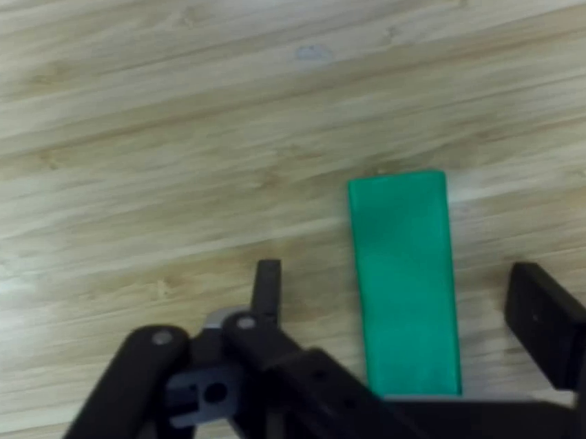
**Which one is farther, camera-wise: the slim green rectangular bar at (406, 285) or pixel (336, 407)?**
The slim green rectangular bar at (406, 285)

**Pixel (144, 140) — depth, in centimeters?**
16.8 cm

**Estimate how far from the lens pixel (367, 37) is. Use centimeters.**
15.9 cm

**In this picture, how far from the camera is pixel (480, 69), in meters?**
0.157 m

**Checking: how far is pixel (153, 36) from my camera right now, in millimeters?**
164 mm

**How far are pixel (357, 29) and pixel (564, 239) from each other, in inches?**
3.7 in

